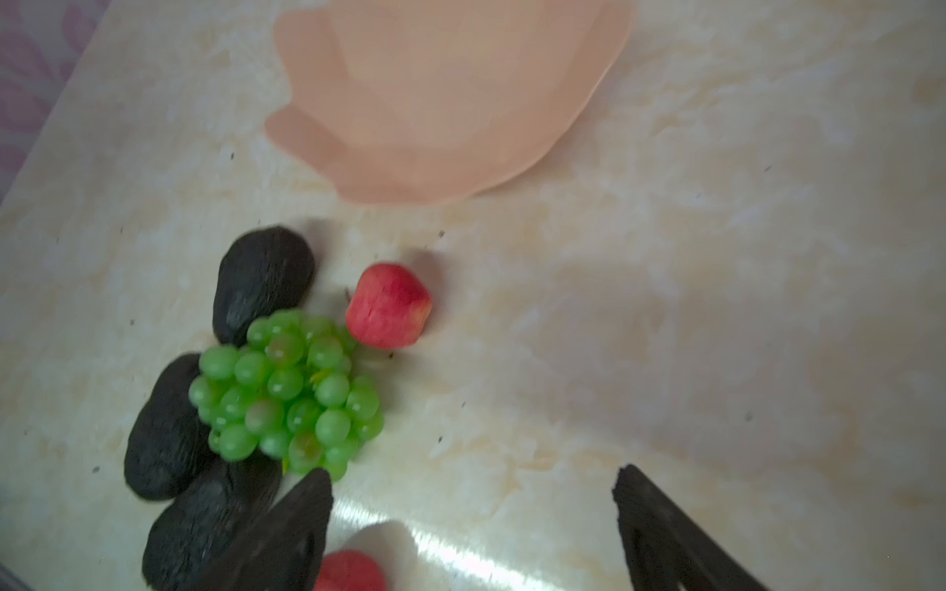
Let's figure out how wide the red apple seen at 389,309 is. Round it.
5 cm

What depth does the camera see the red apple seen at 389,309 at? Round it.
20 cm

